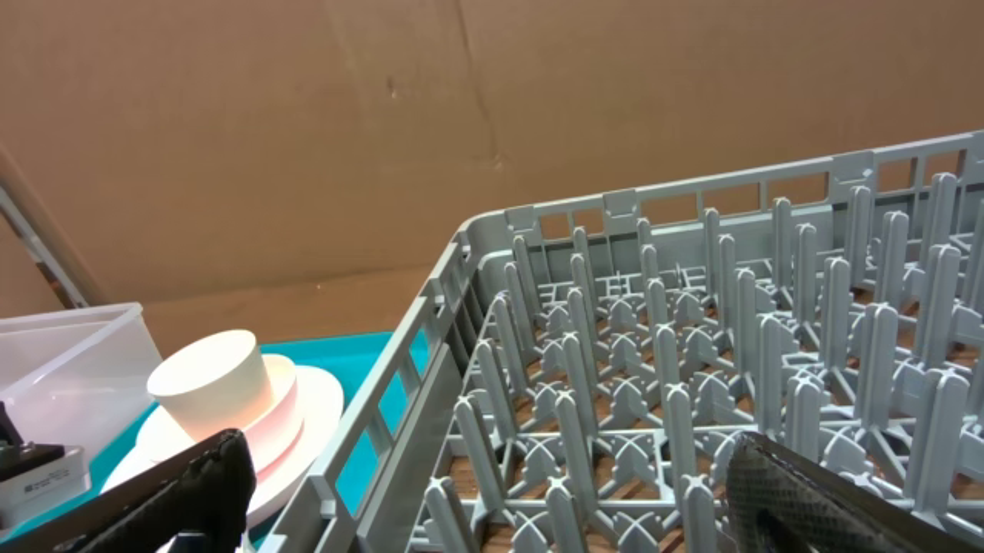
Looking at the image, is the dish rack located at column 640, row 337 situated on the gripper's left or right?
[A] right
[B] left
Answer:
A
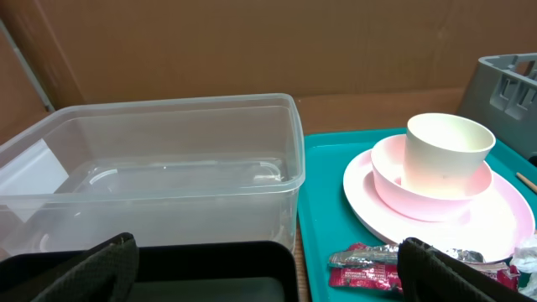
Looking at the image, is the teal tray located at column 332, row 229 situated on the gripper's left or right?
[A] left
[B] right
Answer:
B
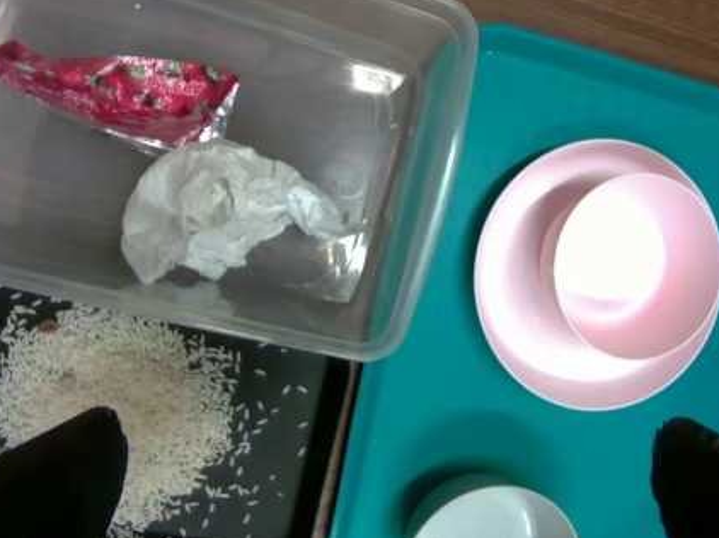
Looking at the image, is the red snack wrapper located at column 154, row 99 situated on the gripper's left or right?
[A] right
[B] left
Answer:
B
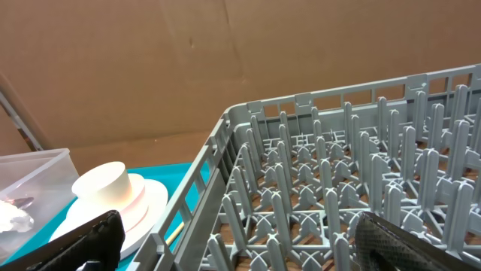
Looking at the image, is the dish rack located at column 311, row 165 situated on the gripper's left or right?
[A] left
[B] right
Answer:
B
